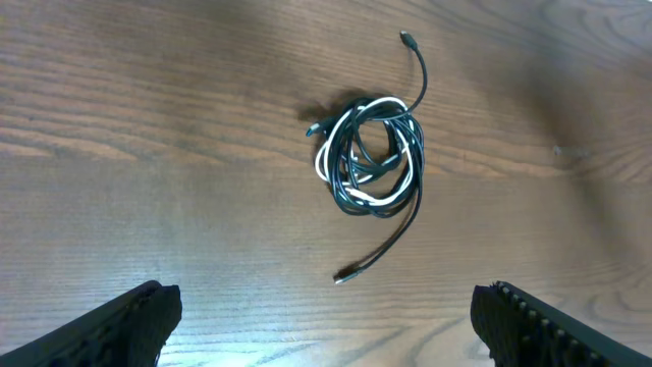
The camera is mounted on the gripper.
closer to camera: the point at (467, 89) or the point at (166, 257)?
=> point at (166, 257)
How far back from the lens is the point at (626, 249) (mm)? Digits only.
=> 552
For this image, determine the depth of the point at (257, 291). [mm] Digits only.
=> 323
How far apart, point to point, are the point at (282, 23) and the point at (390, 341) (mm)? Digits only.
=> 368
